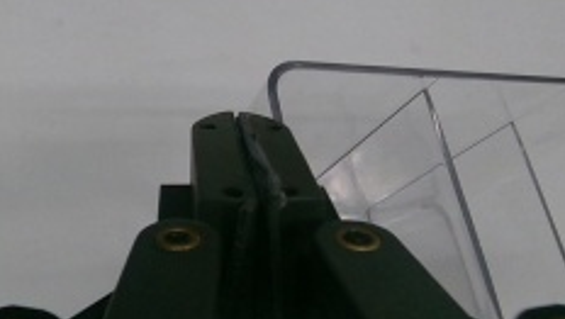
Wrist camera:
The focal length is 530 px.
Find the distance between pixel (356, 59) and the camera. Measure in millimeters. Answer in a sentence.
In camera coordinates, pixel (356, 59) has a depth of 263 millimeters.
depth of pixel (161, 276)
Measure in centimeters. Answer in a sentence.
In this image, the depth of pixel (161, 276) is roughly 6.7 centimeters.
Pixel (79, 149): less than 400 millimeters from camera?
yes
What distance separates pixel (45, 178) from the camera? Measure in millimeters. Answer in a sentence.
Pixel (45, 178) sits 183 millimeters from the camera.
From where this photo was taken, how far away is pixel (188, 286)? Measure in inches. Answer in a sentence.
Relative to the camera, pixel (188, 286) sits at a depth of 2.6 inches.
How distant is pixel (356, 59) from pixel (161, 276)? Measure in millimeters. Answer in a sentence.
The direct distance between pixel (161, 276) and pixel (356, 59) works out to 212 millimeters.
